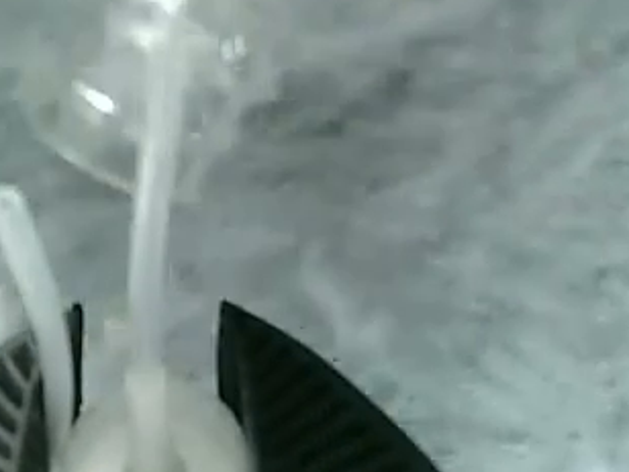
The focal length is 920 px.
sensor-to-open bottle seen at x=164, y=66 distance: 13 cm.
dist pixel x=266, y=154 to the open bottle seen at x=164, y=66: 2 cm.
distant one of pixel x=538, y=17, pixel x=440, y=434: Pixel x=440, y=434.
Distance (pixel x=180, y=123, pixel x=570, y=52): 6 cm.
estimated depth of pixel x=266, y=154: 14 cm.
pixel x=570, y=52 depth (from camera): 14 cm.
